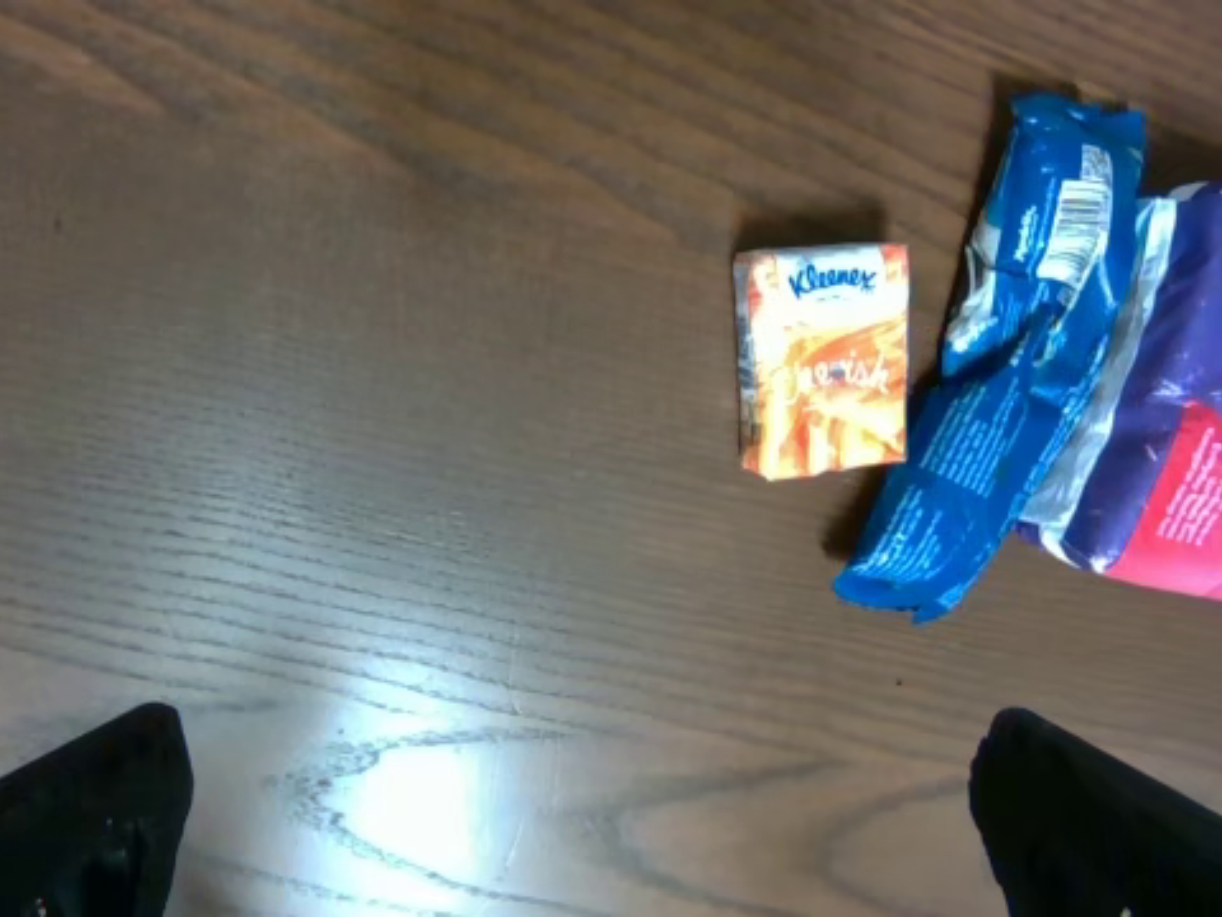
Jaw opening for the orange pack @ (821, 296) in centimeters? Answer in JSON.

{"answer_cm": 5.5}

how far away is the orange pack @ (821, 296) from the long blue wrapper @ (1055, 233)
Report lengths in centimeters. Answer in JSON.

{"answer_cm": 8.3}

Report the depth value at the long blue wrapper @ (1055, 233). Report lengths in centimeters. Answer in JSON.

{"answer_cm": 26.7}

